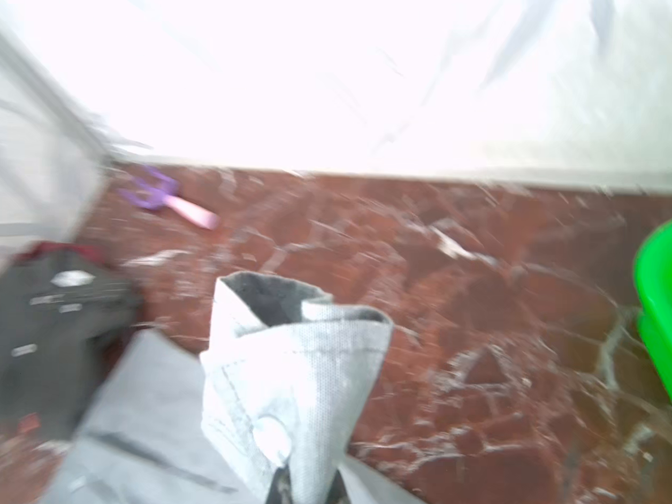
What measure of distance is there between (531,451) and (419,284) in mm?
194

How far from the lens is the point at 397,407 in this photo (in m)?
0.393

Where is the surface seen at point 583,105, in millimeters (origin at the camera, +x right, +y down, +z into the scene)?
(273, -151, 443)

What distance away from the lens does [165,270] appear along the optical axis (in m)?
0.559

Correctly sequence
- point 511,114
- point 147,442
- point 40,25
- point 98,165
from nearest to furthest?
point 147,442, point 511,114, point 40,25, point 98,165

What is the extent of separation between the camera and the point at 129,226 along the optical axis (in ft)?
2.066

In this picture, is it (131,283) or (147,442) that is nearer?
(147,442)

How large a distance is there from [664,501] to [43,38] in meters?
0.939

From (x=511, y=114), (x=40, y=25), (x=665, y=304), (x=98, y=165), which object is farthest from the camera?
(x=98, y=165)

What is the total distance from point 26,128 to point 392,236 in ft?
2.266

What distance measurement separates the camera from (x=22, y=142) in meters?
0.629

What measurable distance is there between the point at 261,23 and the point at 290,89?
3.42 inches

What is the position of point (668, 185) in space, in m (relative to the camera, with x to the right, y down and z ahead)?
(0.381, -0.069, 0.462)

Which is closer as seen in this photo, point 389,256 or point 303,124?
point 389,256

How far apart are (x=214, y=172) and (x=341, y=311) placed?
2.055ft

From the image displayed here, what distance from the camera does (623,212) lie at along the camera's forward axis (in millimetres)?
453

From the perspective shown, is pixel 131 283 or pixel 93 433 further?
pixel 131 283

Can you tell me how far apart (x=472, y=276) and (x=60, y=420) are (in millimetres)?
537

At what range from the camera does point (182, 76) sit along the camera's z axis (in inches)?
21.77

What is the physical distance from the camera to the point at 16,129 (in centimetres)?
61.8

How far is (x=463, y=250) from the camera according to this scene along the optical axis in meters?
0.471

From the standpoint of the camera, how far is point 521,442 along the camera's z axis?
35.7 cm

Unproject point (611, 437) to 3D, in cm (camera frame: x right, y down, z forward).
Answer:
(25.0, 16.0, 34.6)
